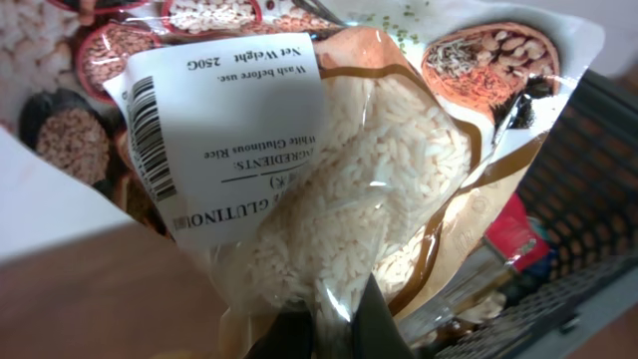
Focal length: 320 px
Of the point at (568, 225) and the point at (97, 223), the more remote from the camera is the point at (97, 223).
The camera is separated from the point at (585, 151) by 39 centimetres.
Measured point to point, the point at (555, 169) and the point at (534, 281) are 15 centimetres apart.
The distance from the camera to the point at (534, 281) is 41 centimetres.
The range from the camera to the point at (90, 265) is 53 centimetres.
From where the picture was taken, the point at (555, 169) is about 43 centimetres away.
